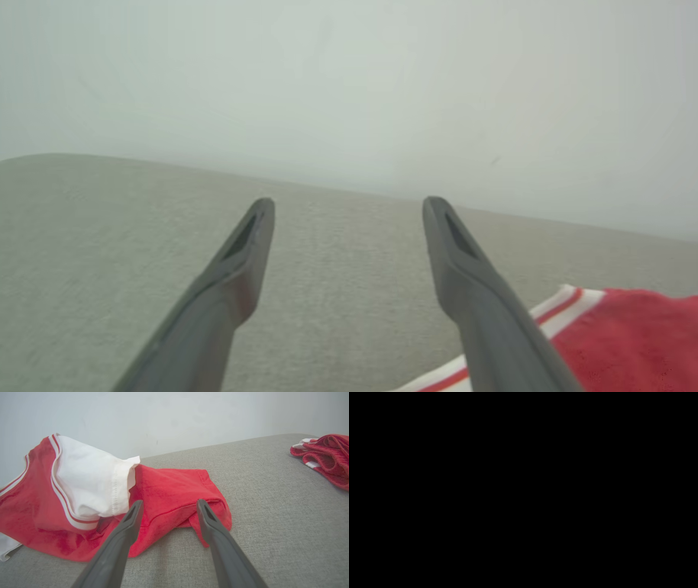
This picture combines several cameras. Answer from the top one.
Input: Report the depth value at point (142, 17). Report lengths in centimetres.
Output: Approximately 45.5 centimetres.
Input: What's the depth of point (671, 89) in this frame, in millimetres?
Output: Approximately 473 millimetres.
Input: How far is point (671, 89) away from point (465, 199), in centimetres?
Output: Approximately 29.9 centimetres.
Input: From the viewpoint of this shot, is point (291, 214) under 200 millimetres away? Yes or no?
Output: No.
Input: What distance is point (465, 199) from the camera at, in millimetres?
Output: Approximately 571 millimetres.
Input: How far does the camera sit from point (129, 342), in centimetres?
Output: Approximately 21.2 centimetres.
